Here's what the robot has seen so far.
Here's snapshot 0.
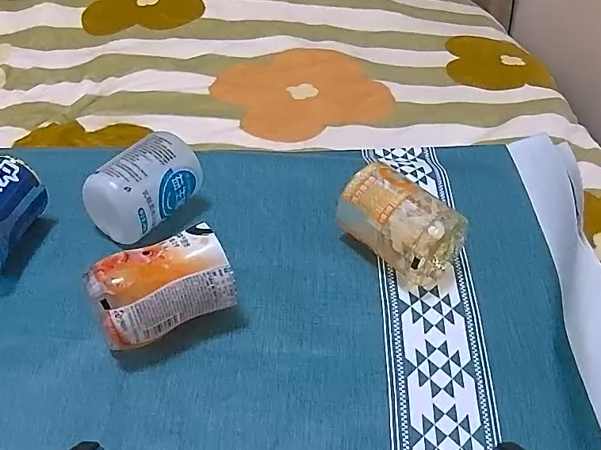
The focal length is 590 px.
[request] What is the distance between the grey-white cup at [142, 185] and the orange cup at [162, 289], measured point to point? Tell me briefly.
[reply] roughly 9.9 centimeters
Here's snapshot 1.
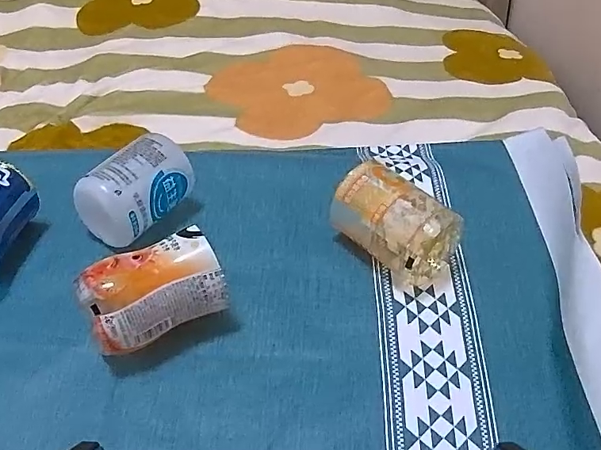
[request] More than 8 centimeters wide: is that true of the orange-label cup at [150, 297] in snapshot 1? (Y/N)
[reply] N
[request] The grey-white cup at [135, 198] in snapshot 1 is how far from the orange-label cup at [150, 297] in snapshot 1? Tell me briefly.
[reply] About 9.4 centimeters, straight-line.
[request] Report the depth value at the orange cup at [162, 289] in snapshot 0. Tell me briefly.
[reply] 34.4 centimeters from the camera.
